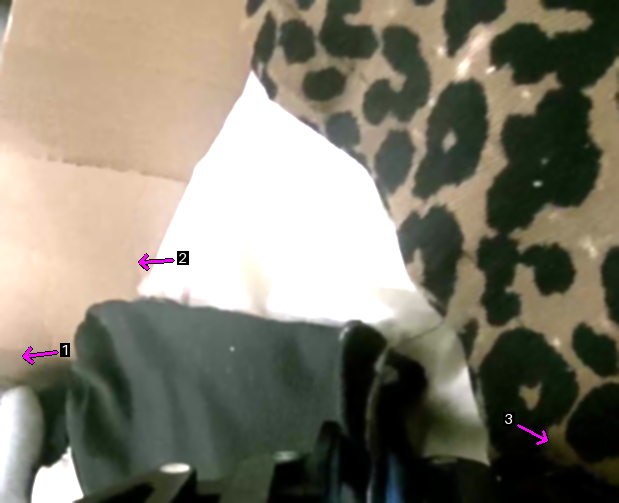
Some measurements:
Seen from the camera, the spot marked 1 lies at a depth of seventy-seven centimetres.
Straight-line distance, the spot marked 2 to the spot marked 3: fifty-four centimetres.
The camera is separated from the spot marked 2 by fifty-eight centimetres.
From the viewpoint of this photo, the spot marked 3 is nine centimetres away.
